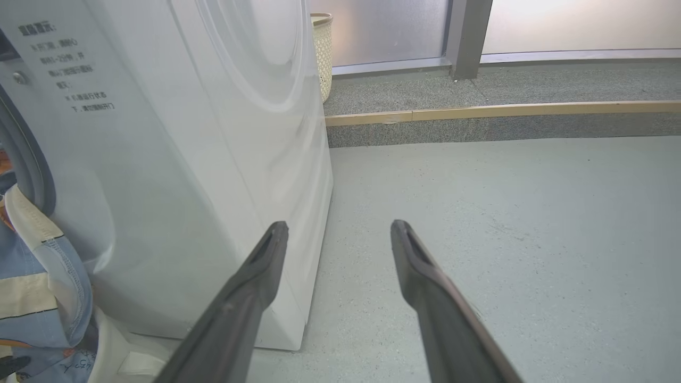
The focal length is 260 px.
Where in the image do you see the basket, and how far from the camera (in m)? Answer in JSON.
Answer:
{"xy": [124, 356], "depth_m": 0.292}

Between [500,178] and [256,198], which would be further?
[500,178]

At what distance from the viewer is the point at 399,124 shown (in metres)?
0.84

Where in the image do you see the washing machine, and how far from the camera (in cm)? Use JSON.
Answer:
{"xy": [186, 186], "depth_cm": 18.0}

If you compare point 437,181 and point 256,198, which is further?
point 437,181

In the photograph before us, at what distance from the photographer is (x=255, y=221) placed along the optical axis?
26.9cm

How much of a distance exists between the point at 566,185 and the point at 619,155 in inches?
9.91

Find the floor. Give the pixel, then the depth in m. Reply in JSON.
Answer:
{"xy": [505, 212], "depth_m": 0.623}

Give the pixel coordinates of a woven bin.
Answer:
(322, 52)

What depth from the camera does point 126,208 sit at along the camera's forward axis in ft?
0.67

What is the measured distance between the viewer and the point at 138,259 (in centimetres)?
25.6

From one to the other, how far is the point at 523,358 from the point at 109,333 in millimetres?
570

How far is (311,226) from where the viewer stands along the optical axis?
0.50m

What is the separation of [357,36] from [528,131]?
2.228ft

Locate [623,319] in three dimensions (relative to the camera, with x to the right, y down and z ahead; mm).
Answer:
(482, 220, 415)

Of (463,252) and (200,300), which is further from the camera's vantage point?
(463,252)

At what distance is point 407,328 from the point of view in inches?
17.69

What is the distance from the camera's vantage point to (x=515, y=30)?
0.92 meters

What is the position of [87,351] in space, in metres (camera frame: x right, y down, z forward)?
(-0.304, 0.195, 0.299)

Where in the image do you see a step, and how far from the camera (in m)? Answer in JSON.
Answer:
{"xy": [478, 114], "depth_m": 0.805}

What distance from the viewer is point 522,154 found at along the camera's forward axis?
0.79 m

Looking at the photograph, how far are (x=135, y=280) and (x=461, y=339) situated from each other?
0.35 meters

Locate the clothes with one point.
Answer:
(36,298)
